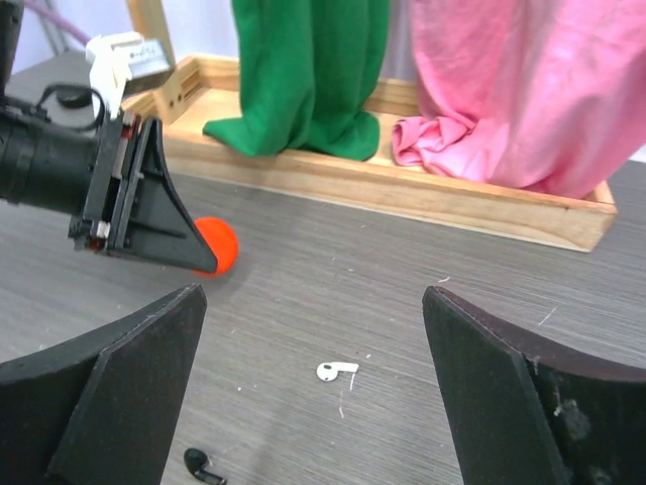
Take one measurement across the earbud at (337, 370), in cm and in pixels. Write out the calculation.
True span: about 3.1 cm
Edge pixels: (317, 373), (357, 369)
Apparent span = sqrt((357 - 317)^2 + (373 - 369)^2) = 40 px
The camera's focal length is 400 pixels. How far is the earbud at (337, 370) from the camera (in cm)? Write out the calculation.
Distance from the camera = focal length * true span / apparent span = 400 * 3.1 / 40 = 31.0 cm
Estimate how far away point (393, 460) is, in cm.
26.3
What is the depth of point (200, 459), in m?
0.254
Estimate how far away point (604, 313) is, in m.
0.349
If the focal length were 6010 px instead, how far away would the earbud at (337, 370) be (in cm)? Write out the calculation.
Distance from the camera = focal length * true span / apparent span = 6010 * 3.1 / 40 = 465.8 cm
